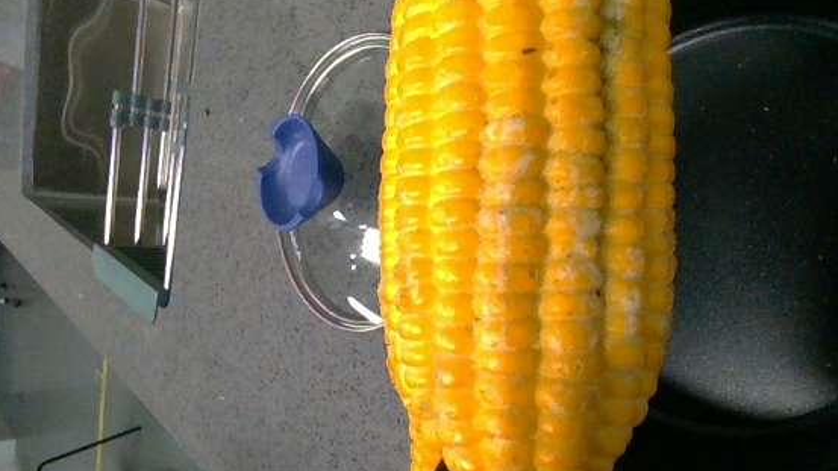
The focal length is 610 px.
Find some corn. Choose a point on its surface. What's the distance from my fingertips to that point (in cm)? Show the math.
Where the fingertips would meet: at (502, 448), depth ~ 10.0 cm
Corn: at (526, 165), depth ~ 7.8 cm
Forward = object depth - fingertip depth = 7.8 - 10.0 = -2.2 cm
Right of the fingertips ~ 0.1 cm
Down from the fingertips ~ -4.1 cm
Straight-line distance = sqrt(forward**2 + right**2 + down**2) = sqrt((-2.2)**2 + 0.1**2 + (-4.1)**2) = 4.7 cm
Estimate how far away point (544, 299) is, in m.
0.078
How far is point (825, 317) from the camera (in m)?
0.195
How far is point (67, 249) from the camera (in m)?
0.765
